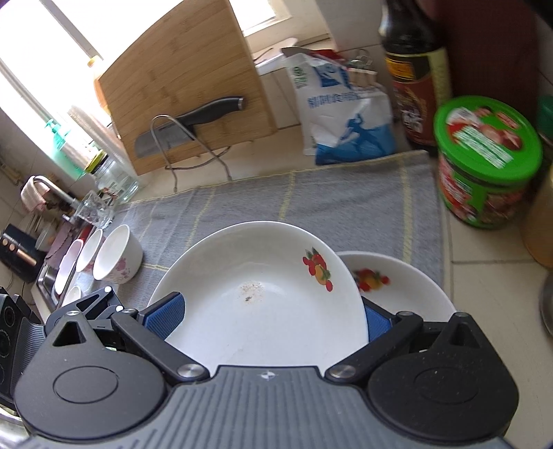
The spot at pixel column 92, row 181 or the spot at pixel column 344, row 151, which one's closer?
The spot at pixel column 344, row 151

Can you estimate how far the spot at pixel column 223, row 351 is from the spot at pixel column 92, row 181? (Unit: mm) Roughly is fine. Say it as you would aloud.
One thousand sixteen millimetres

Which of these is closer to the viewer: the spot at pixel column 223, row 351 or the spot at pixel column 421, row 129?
The spot at pixel column 223, row 351

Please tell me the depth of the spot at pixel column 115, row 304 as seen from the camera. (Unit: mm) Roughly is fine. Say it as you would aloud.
Two hundred five millimetres

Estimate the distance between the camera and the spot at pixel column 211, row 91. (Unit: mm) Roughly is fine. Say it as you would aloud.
Three hundred twenty-six millimetres

